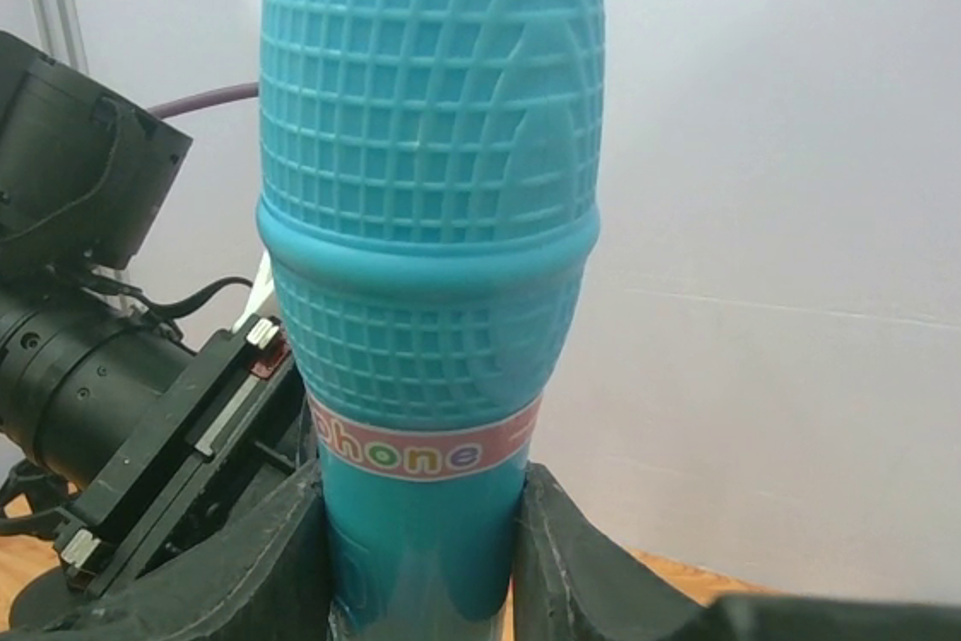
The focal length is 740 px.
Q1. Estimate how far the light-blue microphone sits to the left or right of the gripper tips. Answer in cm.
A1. 0.4 centimetres right

